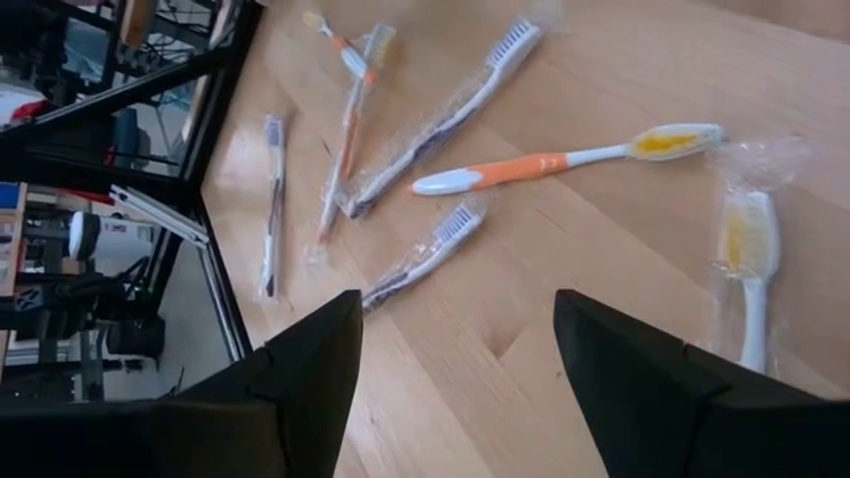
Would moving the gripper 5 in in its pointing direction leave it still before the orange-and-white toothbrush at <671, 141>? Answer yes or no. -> No.
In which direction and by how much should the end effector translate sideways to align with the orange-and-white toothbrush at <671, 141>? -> 87 mm right.
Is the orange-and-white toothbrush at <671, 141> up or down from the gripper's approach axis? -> Up.
